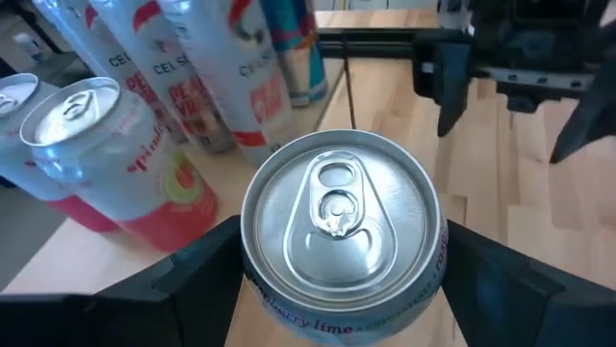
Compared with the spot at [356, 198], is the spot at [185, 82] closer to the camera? No
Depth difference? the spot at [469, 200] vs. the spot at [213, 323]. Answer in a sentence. Behind the spot at [213, 323], at a greater camera distance, sits the spot at [469, 200], by 0.301 m.
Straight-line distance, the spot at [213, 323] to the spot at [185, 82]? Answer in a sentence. Measured point to point, the spot at [213, 323] and the spot at [185, 82] are 0.207 m apart.
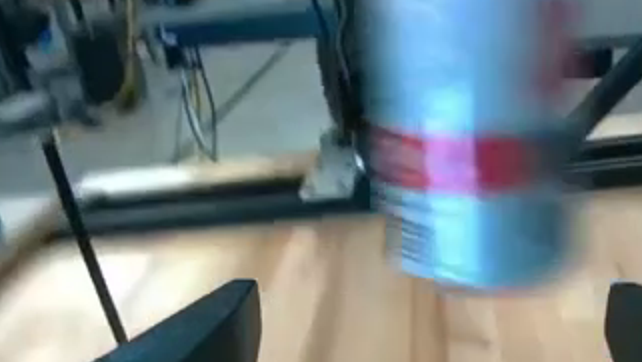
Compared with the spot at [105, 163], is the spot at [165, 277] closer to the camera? Yes
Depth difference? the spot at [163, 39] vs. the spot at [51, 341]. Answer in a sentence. Behind the spot at [51, 341], at a greater camera distance, sits the spot at [163, 39], by 0.574 m.
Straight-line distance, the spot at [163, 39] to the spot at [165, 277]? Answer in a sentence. Measured point to point, the spot at [163, 39] and the spot at [165, 277] are 0.617 m apart.
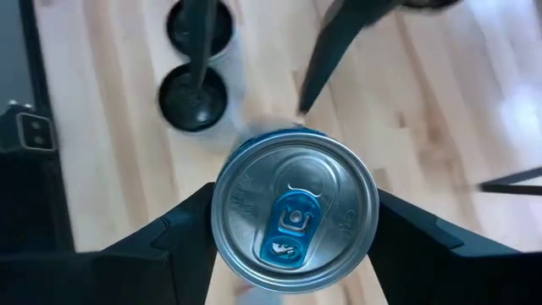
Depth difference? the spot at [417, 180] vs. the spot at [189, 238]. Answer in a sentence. Behind the spot at [189, 238], at a greater camera distance, sits the spot at [417, 180], by 0.291 m.
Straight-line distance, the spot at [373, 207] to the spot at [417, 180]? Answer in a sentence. Measured point to point, the spot at [373, 207] and the spot at [417, 180] are 0.319 m apart.
